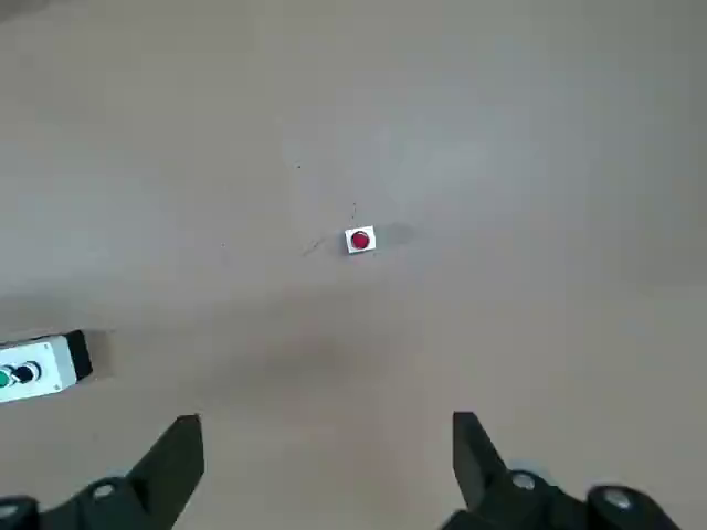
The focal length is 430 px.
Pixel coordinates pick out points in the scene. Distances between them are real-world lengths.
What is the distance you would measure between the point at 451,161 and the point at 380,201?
0.11 meters

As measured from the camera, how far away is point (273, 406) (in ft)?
2.09

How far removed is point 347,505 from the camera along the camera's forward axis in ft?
2.13

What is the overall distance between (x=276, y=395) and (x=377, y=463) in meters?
0.18

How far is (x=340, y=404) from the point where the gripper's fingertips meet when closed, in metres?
0.50

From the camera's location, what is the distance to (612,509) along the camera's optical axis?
0.279 ft

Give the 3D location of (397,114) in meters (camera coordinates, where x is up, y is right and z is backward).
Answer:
(0.208, 0.057, -0.582)

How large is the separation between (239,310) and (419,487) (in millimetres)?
379

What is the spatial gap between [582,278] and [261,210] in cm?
46.2

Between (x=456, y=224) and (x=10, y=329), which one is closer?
(x=456, y=224)

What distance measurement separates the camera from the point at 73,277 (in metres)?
0.63

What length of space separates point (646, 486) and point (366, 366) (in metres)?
0.45

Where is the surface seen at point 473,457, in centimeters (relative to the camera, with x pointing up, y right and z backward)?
(-4.9, 3.1, -11.0)

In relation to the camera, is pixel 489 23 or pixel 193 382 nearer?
pixel 489 23

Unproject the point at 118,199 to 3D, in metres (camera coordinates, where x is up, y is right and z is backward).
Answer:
(0.097, -0.340, -0.612)

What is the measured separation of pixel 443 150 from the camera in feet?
1.92

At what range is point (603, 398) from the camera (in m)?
0.61

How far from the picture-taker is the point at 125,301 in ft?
2.06

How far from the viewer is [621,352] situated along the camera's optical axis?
23.87 inches

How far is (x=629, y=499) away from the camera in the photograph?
8.6 cm

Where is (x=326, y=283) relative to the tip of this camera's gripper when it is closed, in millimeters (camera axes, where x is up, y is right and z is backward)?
(31, -32, -457)

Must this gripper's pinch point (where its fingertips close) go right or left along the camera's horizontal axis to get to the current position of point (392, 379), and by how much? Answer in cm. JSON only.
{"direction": "right", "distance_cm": 6.4}

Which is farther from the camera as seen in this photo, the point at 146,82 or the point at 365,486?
the point at 365,486

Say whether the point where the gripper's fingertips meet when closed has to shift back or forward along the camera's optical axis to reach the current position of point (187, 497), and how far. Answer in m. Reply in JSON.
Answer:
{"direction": "back", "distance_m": 0.029}

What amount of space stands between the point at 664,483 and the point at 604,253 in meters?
0.35
